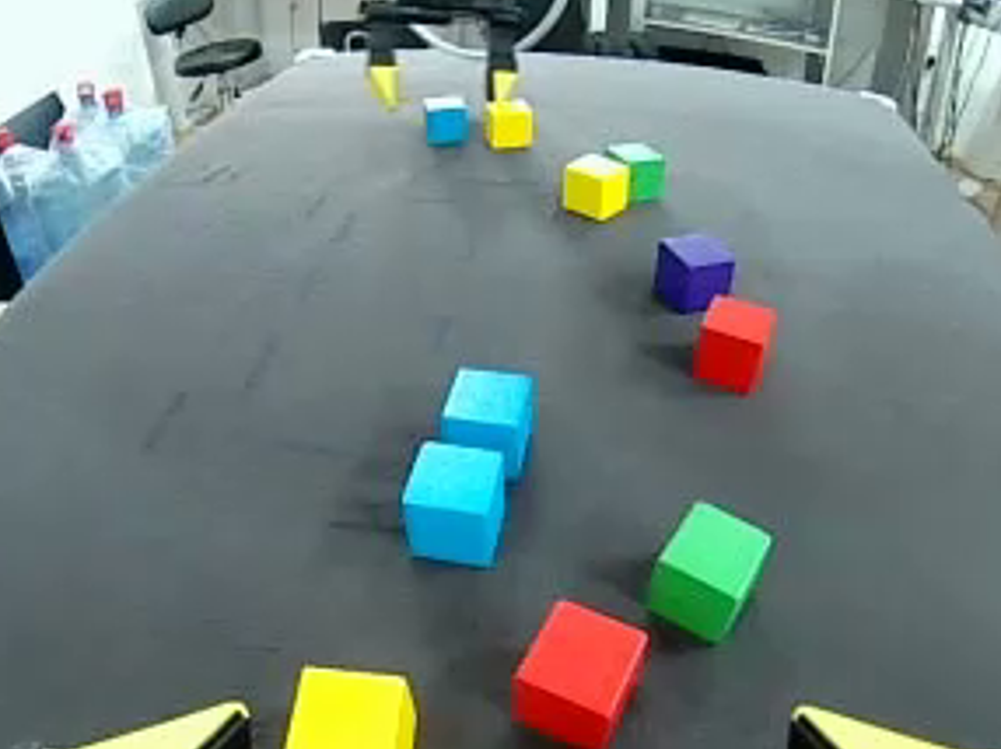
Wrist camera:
Which edge should a side-to-side scan start from, left or right, if the yellow cube located at x=355, y=715 is meant to come ahead of the purple cube located at x=687, y=260?
A: left
B: right
=> A
A list sorted from nearest to farthest from the camera puts the yellow cube located at x=355, y=715 before the purple cube located at x=687, y=260. Is that order correct or wrong?
A: correct
B: wrong
=> A
Cropping slivers off the image's lower edge, which object is lost sooner, the blue cube located at x=456, y=488 or the purple cube located at x=687, y=260?
A: the blue cube
B: the purple cube
=> A
After rotating this photo by 180 degrees, is the red cube located at x=579, y=670 to the left or right of the yellow cube located at x=355, y=715?
A: left
B: right
=> A
After a vertical flip (top swapped with bottom), which half of the image would the green cube located at x=712, y=558 be in, right or left?
A: left
B: right
=> B
After releasing the blue cube located at x=456, y=488, which way in the camera image should the wrist move to get to the green cube located at x=712, y=558, right or left?
A: right
B: left
=> A
